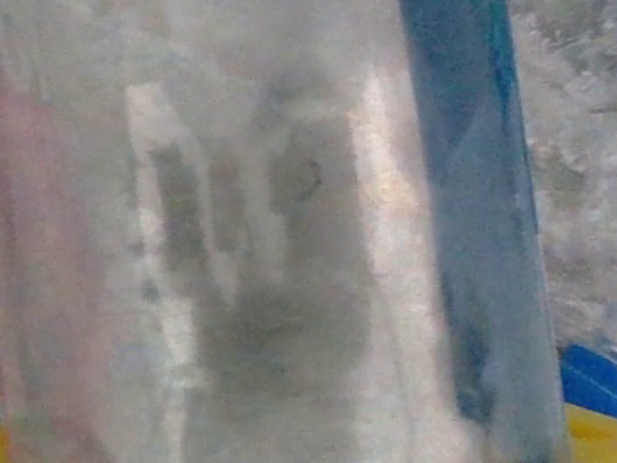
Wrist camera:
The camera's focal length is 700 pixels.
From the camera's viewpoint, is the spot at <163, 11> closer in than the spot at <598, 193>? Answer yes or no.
Yes.
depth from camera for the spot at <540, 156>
13.6 cm.
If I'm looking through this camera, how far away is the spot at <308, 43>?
12.1 cm.
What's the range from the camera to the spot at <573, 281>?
14.0 cm.
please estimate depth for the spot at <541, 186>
13.6 cm.
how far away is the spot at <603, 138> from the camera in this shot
13.9 cm.
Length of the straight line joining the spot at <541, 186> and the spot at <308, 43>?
5.4 cm.
